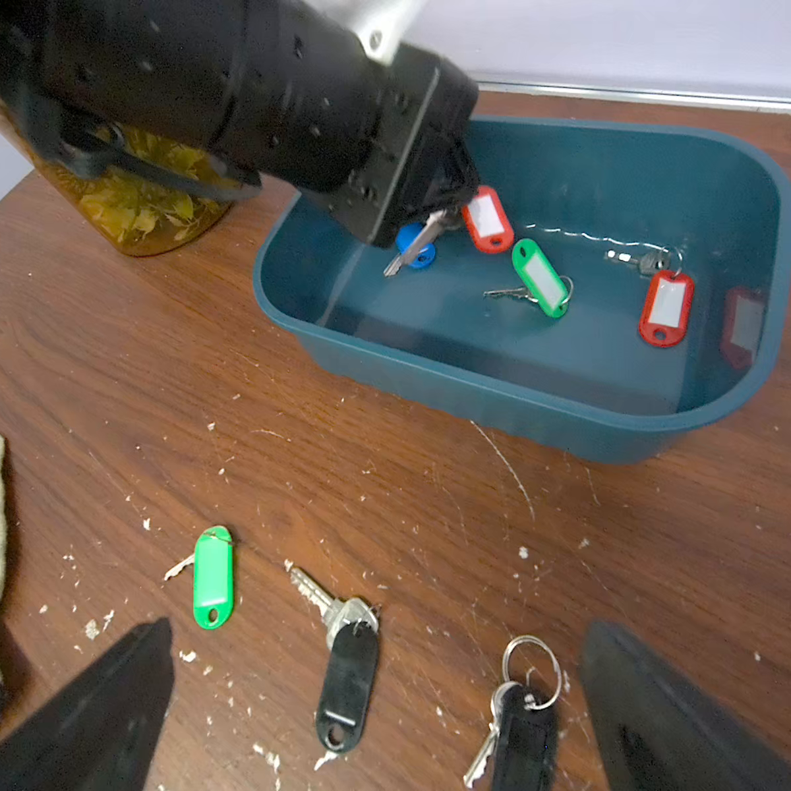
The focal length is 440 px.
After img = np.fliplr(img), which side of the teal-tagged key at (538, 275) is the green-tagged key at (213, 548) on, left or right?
right
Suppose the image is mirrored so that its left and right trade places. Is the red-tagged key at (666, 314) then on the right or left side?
left
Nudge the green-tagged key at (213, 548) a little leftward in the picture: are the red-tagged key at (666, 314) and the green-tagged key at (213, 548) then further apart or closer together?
further apart
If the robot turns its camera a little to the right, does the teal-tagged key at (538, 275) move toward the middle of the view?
yes
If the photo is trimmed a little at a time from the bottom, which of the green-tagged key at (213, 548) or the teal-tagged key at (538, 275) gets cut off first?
the green-tagged key
